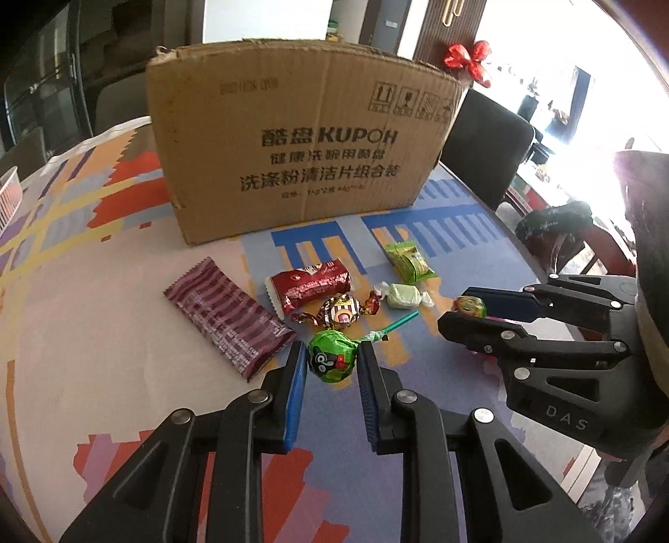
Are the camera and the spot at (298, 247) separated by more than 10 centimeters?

yes

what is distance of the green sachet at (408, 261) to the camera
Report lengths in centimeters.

20.1

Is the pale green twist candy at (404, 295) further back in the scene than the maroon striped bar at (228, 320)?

yes

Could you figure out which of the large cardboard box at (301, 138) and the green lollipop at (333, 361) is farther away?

large cardboard box

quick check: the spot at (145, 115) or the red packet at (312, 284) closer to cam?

red packet at (312, 284)

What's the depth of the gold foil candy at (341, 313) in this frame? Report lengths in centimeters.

16.2

